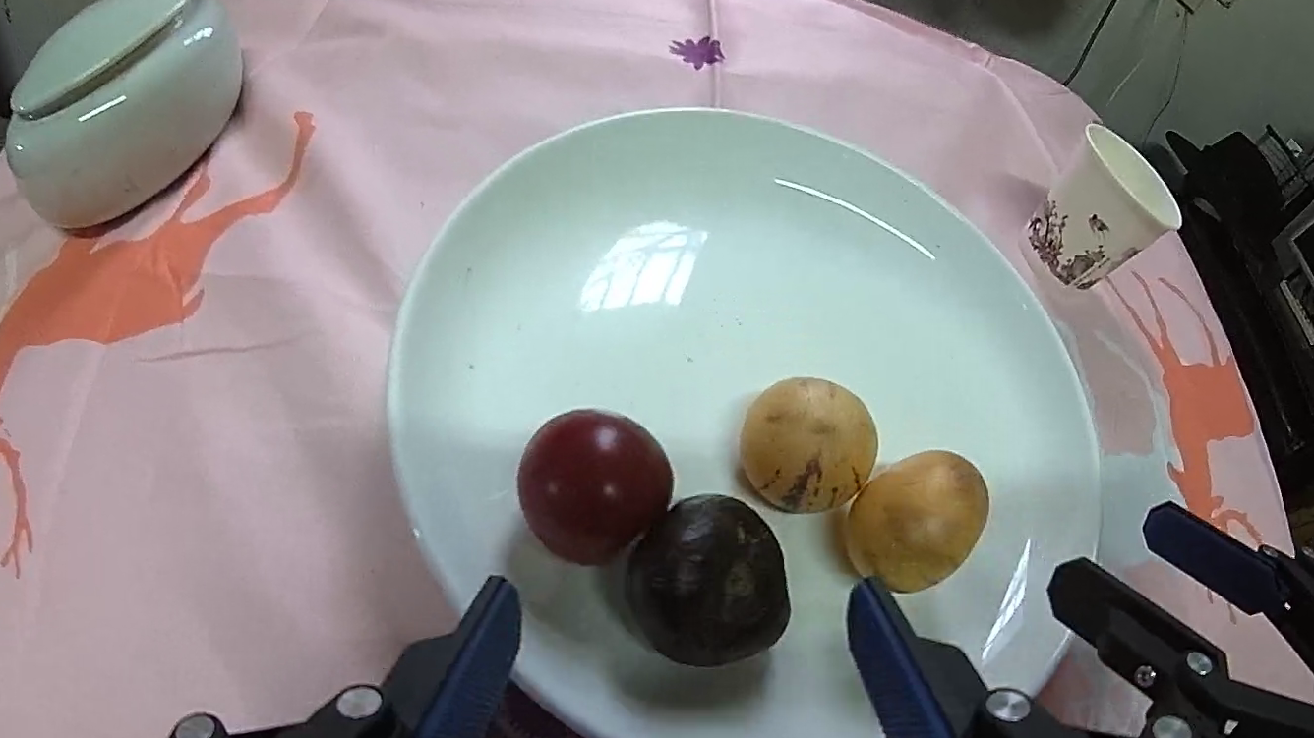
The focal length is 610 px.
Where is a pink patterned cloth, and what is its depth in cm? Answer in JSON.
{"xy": [198, 396], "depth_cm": 15.9}
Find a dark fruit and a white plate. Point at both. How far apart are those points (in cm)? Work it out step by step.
Dark fruit: pixel (706, 578), depth ~ 14.2 cm
White plate: pixel (651, 267), depth ~ 22.1 cm
Gap across the image ~ 9.8 cm
Depth gap = 22.1 - 14.2 = 7.9 cm
Total distance = sqrt(gap across the image**2 + depth gap**2) = sqrt(9.8**2 + 7.9**2) = 12.6 cm
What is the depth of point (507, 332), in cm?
19.3
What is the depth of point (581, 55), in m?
0.27
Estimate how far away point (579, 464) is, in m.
0.14
